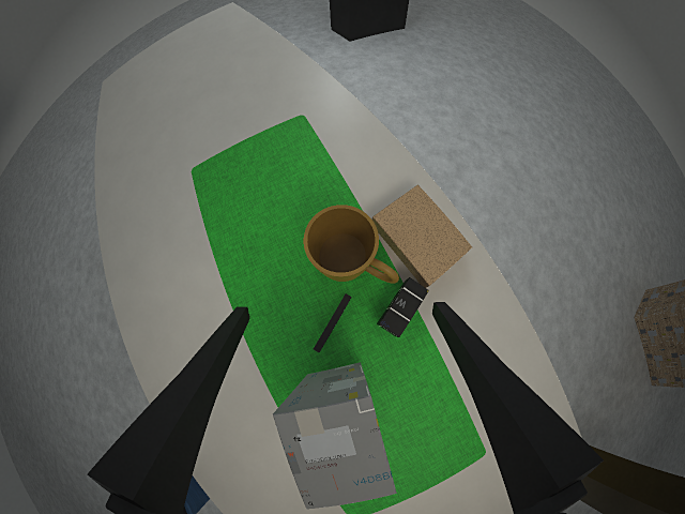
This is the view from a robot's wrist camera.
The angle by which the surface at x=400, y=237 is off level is 0 deg.
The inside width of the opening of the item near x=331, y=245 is 8.0 centimeters.
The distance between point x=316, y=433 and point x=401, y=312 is 20.1 centimeters.
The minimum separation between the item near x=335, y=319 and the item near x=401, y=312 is 4.9 centimeters.
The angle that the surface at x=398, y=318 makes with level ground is 0 deg.
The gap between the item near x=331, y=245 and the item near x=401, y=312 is 1.3 centimeters.
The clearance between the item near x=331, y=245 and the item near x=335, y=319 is 1.6 centimeters.
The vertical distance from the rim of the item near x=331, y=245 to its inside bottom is 7.5 centimeters.
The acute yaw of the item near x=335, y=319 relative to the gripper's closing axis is 59 deg.
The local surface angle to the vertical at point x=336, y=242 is 89 deg.
